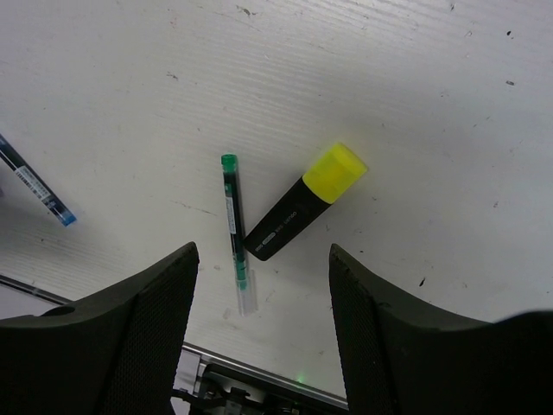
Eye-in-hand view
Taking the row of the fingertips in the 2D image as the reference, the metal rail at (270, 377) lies below it.
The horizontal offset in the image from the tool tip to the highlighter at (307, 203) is 2.6 cm right.
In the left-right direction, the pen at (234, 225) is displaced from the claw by 2.5 cm left.
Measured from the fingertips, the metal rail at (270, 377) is 24.2 cm away.
